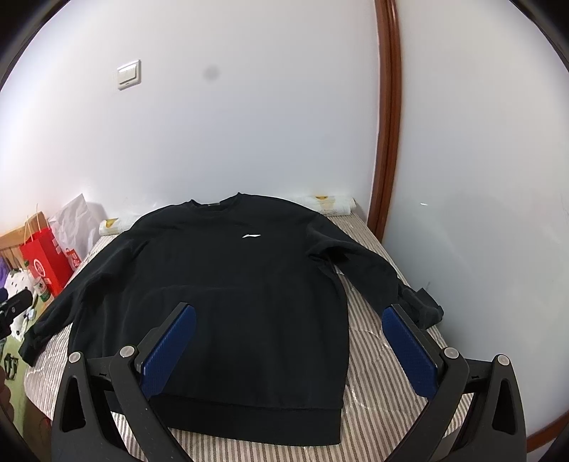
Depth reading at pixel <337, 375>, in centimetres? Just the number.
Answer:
25.7
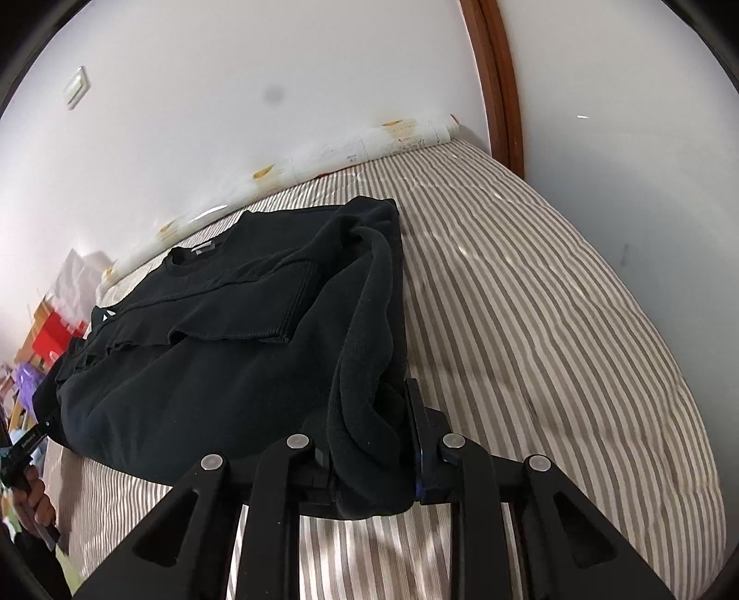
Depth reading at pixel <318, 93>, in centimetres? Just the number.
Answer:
39.5
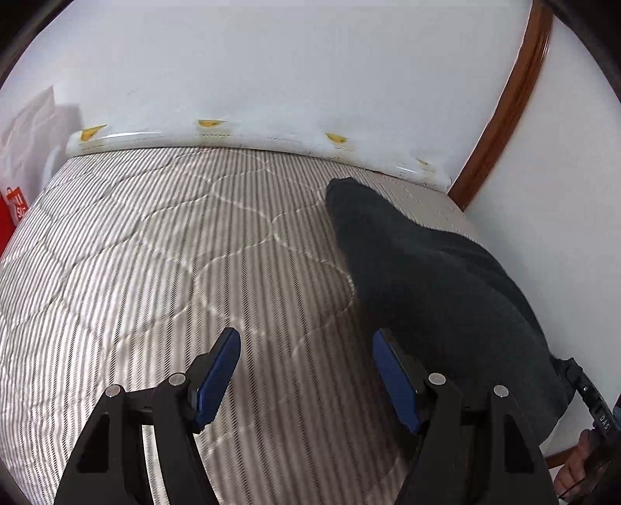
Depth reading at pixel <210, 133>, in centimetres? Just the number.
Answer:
33.2
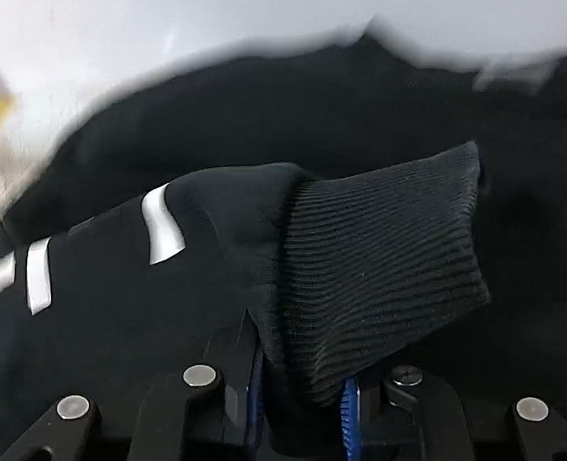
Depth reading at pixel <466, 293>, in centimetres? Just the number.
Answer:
8.2
